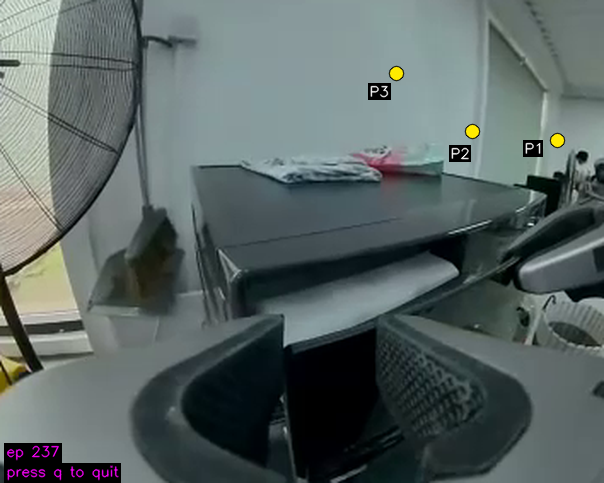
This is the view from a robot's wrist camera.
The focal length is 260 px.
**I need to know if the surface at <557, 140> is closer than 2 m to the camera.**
no

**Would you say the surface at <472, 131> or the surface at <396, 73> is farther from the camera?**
The surface at <472, 131>, it's more distant.

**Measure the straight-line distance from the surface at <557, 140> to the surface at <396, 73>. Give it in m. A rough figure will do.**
Just about 4.85 m.

